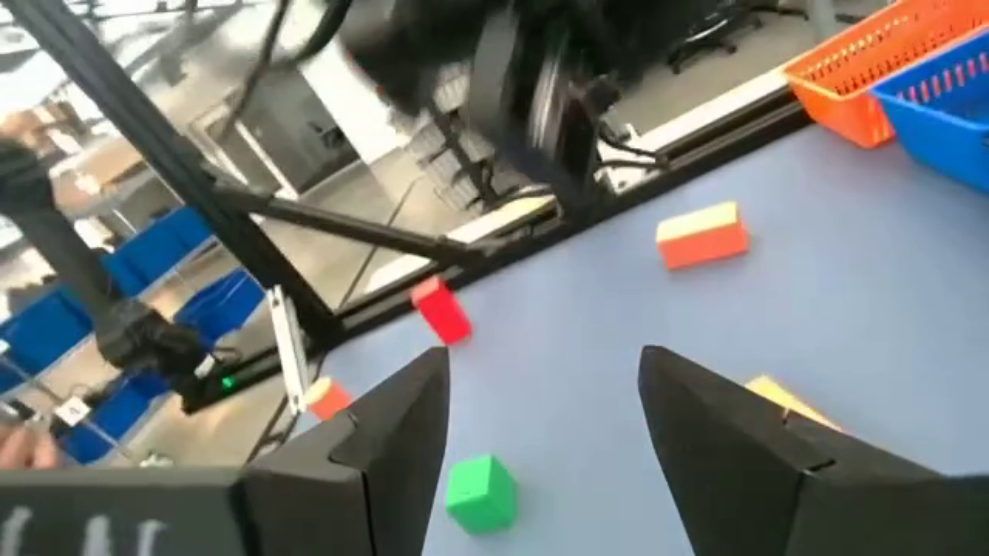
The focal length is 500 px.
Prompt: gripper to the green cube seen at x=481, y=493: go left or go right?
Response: left

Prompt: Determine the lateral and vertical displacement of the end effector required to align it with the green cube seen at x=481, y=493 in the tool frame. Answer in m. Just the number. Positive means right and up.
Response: -0.019, -0.153

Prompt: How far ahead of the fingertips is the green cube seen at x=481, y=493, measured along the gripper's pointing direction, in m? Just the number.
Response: 0.123

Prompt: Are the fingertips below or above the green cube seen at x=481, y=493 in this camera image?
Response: above

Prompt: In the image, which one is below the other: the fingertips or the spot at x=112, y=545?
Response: the spot at x=112, y=545

